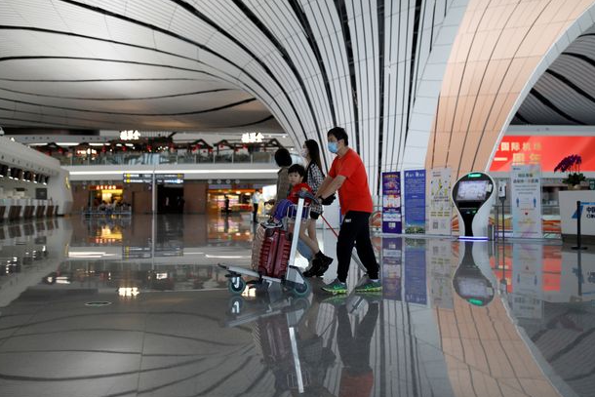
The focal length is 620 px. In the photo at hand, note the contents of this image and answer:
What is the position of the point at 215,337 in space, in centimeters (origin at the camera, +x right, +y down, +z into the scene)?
(-47, 79, 359)

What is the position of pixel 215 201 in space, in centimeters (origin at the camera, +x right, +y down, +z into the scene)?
(-682, 23, 5172)

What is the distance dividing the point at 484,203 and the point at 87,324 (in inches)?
475

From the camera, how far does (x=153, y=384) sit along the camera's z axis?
2.63 m

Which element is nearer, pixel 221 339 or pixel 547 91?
pixel 221 339

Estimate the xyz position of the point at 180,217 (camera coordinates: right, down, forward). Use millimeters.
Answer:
(-7315, 1153, 39340)

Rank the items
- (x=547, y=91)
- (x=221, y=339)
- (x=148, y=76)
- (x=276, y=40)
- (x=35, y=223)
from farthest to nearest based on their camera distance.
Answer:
(x=547, y=91) → (x=148, y=76) → (x=35, y=223) → (x=276, y=40) → (x=221, y=339)

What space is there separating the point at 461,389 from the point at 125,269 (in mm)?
5585

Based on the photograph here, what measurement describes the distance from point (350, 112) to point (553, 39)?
719 centimetres

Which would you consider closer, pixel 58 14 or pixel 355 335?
pixel 355 335

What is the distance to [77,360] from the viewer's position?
3.07 m

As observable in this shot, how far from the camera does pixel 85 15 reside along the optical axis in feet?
72.4

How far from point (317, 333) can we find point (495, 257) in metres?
6.55

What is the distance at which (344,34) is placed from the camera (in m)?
18.8

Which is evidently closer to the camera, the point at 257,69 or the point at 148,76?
the point at 257,69

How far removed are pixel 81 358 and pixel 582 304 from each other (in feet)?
11.7

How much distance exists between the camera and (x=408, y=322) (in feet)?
13.1

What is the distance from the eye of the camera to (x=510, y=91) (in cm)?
2056

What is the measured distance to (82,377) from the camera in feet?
9.08

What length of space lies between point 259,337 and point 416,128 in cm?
1717

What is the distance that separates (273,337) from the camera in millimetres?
3582

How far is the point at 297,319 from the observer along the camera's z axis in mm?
4236

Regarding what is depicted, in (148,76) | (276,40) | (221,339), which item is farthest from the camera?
(148,76)
